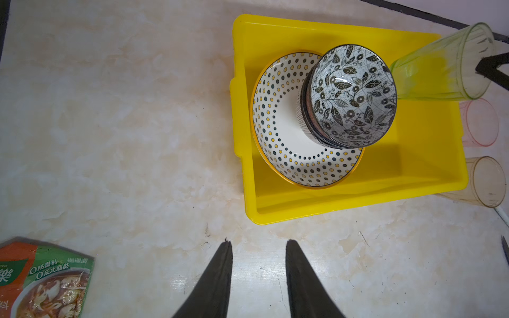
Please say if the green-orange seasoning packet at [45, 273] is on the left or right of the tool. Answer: The green-orange seasoning packet at [45, 273]? left.
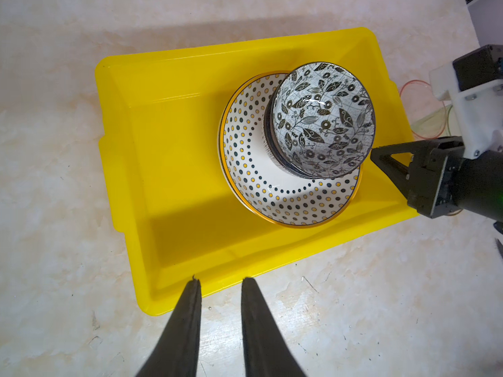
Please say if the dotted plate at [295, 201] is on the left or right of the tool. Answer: The dotted plate at [295, 201]? right.
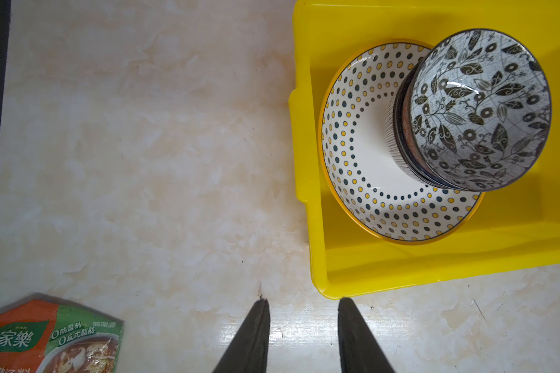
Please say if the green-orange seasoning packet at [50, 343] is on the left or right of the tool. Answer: The green-orange seasoning packet at [50, 343]? left.
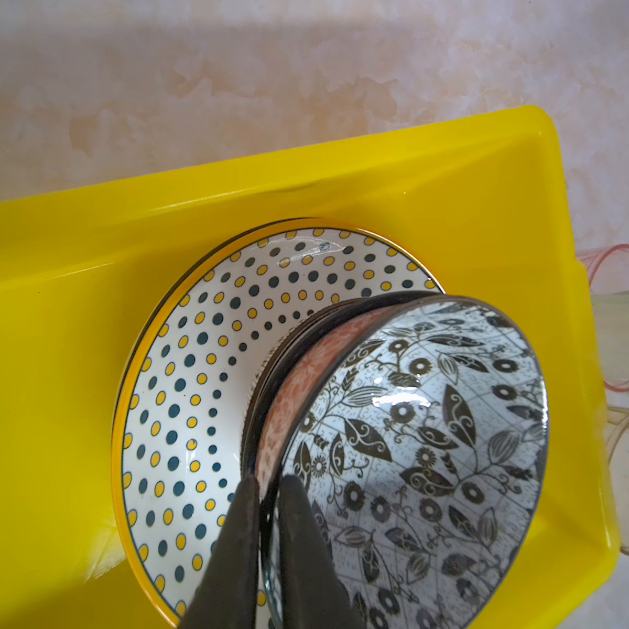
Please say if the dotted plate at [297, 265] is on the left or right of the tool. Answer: The dotted plate at [297, 265]? right.
